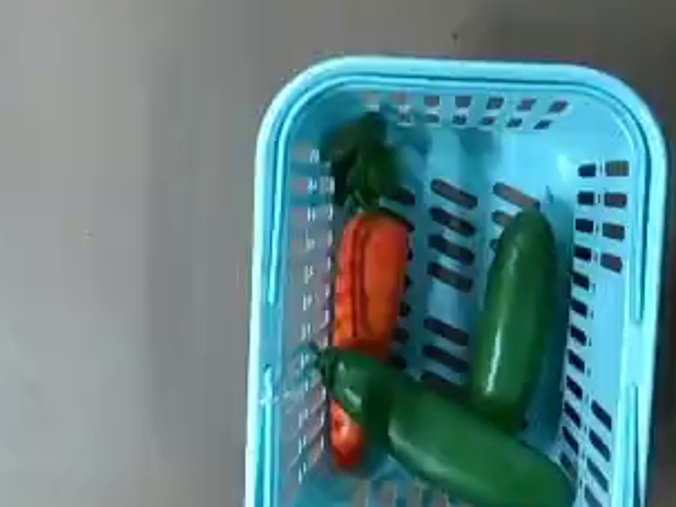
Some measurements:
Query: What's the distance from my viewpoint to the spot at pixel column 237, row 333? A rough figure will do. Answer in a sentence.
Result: The range from the camera to the spot at pixel column 237, row 333 is 23in.
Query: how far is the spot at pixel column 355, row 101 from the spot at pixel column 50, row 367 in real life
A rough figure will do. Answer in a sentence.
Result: In the real scene, the spot at pixel column 50, row 367 and the spot at pixel column 355, row 101 are separated by 12in, point to point.
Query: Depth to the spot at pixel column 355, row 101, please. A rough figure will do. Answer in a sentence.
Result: Seen from the camera, the spot at pixel column 355, row 101 lies at a depth of 18in.
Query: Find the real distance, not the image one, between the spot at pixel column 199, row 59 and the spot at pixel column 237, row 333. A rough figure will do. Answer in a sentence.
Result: Between the spot at pixel column 199, row 59 and the spot at pixel column 237, row 333, the distance is 7in.
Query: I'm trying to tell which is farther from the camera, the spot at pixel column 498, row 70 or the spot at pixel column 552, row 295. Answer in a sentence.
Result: Of the two, the spot at pixel column 498, row 70 and the spot at pixel column 552, row 295, the farther is the spot at pixel column 552, row 295.
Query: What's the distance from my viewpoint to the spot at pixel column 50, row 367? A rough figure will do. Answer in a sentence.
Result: From the look of it, the spot at pixel column 50, row 367 is 24in from the camera.
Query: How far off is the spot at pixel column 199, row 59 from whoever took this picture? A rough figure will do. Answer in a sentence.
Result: The spot at pixel column 199, row 59 sits 23in from the camera.
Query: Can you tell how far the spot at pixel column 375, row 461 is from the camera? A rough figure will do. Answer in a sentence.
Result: The distance between the lens and the spot at pixel column 375, row 461 is 22in.
